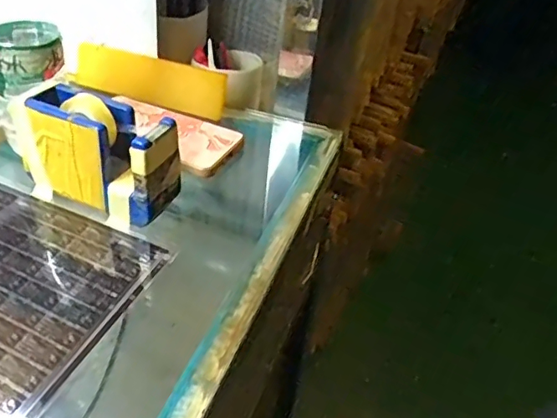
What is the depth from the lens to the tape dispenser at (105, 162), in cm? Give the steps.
Edge pixels: (9, 117), (181, 176)
Actual size across the view ~ 14.8 cm
Size in the image = sqrt((181 - 9)**2 + (176 - 117)**2) = 182 px
Focal length ~ 540 px
Distance from the camera = focal length * actual size / size in the image = 540 * 14.8 / 182 = 43.9 cm
